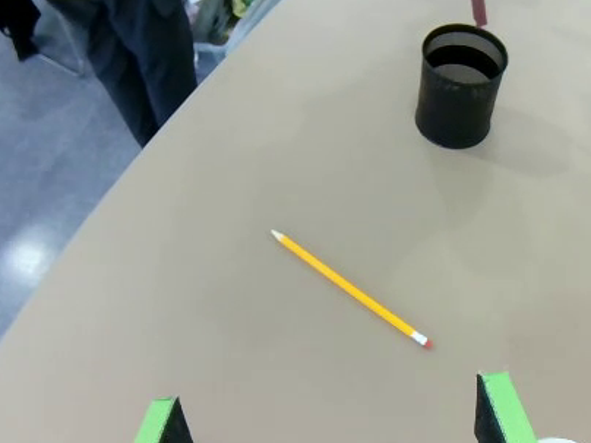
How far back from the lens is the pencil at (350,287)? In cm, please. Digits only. 46.9
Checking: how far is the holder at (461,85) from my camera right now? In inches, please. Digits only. 17.8
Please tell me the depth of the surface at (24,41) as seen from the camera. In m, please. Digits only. 2.140
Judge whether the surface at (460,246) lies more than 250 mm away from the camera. Yes
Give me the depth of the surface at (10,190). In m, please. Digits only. 1.829
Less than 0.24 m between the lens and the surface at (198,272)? No
